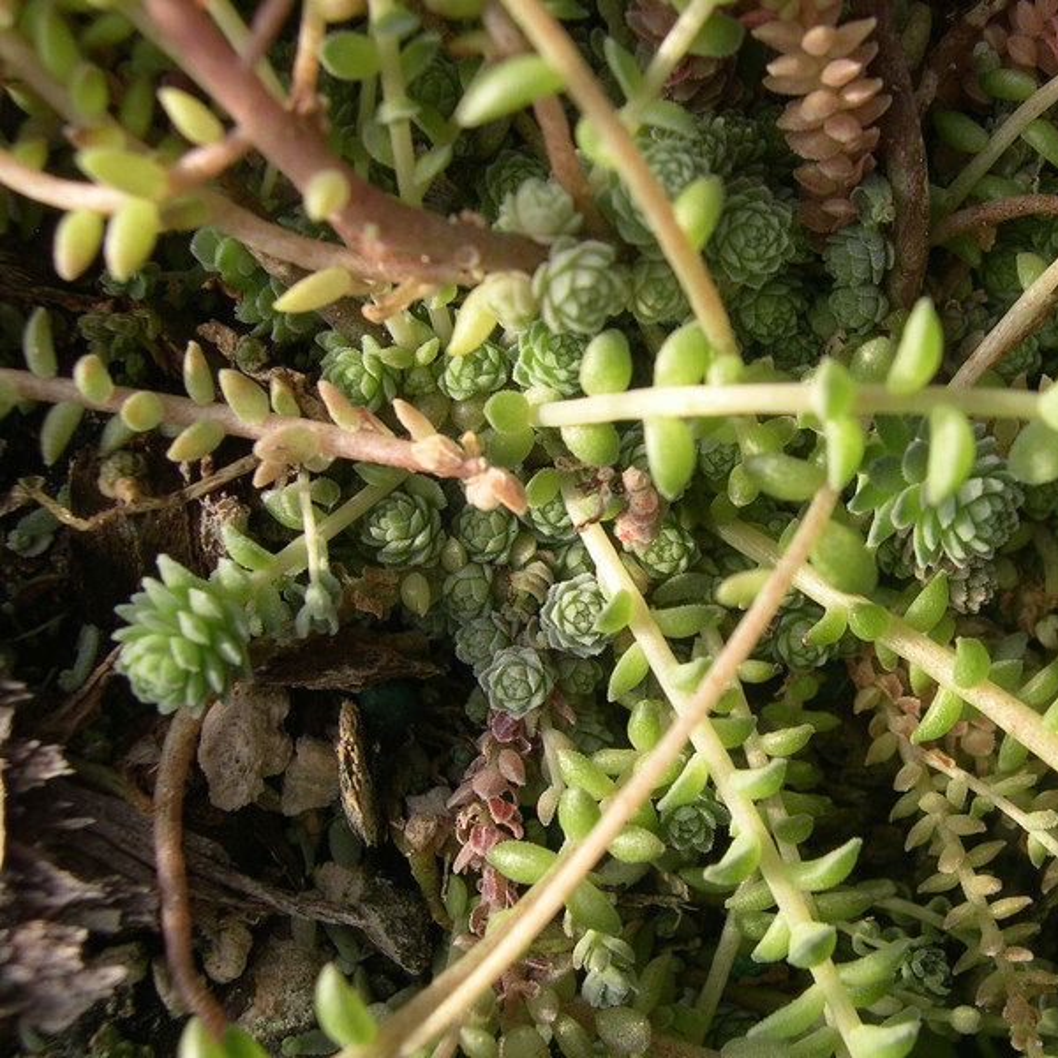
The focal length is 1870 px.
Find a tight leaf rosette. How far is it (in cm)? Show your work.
Pixel: (182, 639)
Edges: (178, 707), (182, 566)
Size in the image = sqrt((182 - 178)^2 + (707 - 566)^2) = 141 px
Physical size: about 1.4 cm
Distance from the camera = focal length * physical size / size in the image = 1870 * 1.4 / 141 = 18.6 cm
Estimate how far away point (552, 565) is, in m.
0.224
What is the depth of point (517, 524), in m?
0.222
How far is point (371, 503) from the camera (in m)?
0.214
